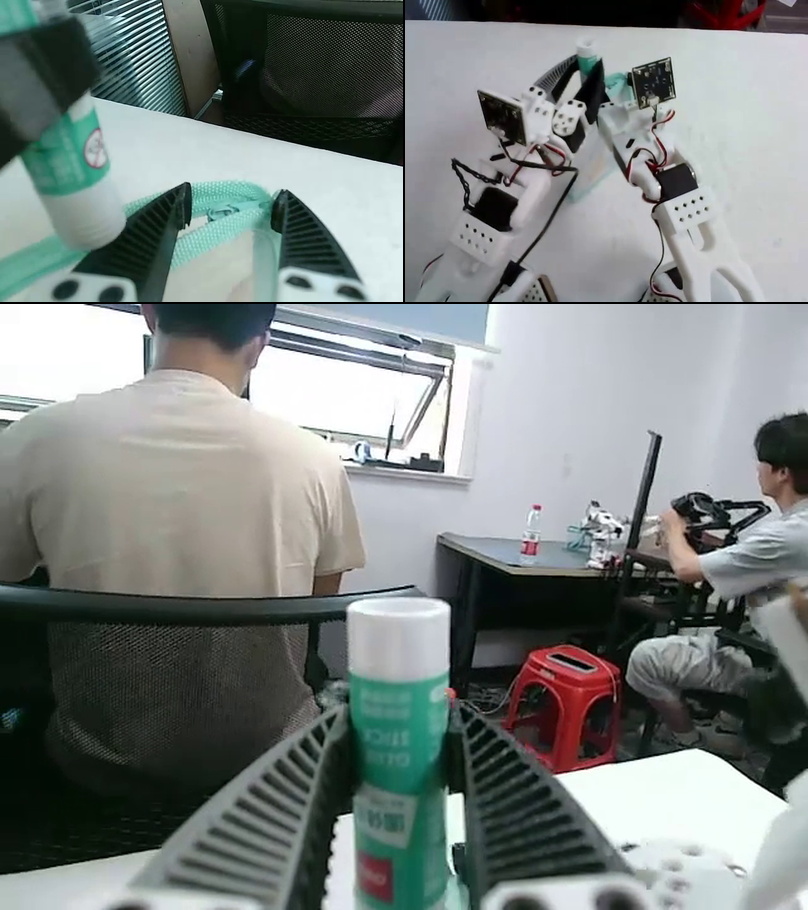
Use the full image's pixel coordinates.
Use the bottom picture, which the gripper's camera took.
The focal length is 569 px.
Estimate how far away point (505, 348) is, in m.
2.254
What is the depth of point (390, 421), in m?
2.201
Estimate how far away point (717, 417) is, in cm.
261.2
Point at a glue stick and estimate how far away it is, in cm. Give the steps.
Pixel: (397, 697)
Edge pixels: (359, 754), (443, 754)
Apparent span = 443 - 359 = 84 px
Physical span ≈ 1.7 cm
Distance from the camera = focal length · physical span / apparent span = 569 · 1.7 / 84 = 11.5 cm
